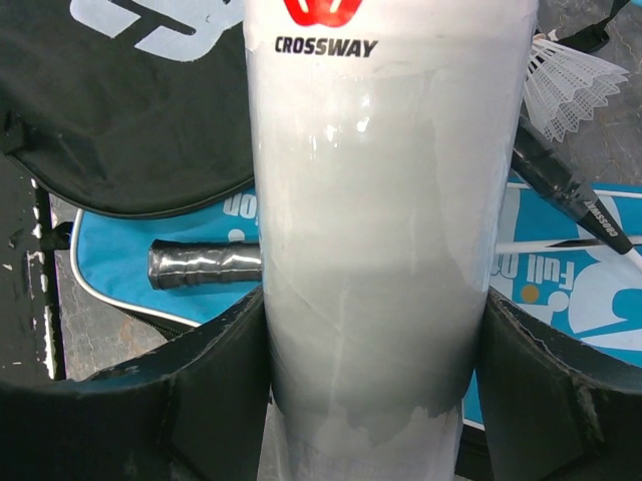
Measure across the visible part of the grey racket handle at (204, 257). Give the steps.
Real size ≈ 2.4 cm
Opposite edges: (204, 243), (204, 284)
Size in the image = 284 - 243 = 41 px
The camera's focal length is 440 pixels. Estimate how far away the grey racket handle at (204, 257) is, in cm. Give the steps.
Distance = focal length · real size / size in the image = 440 · 2.4 / 41 = 25.8 cm
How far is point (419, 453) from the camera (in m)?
0.119
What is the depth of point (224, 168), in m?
0.254
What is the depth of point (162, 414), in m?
0.064
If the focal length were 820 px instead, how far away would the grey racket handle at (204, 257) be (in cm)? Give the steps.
Distance = focal length · real size / size in the image = 820 · 2.4 / 41 = 48.0 cm
